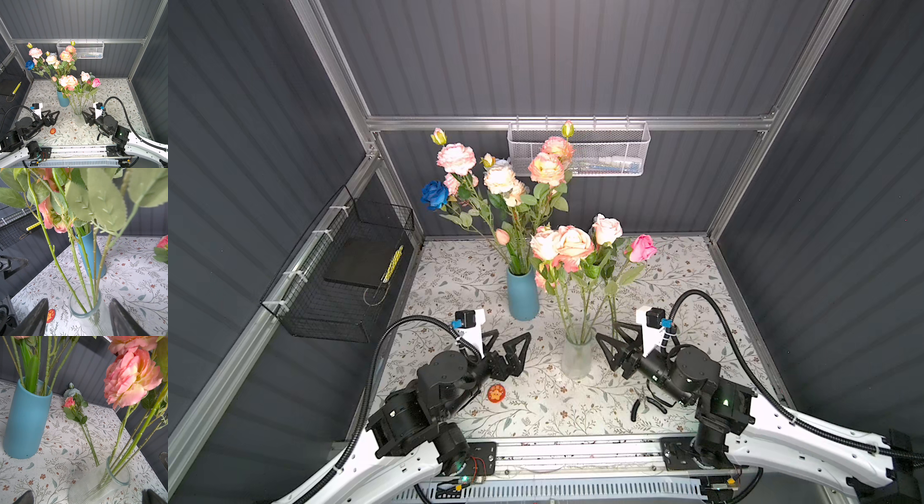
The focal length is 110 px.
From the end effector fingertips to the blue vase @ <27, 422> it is 227 mm.
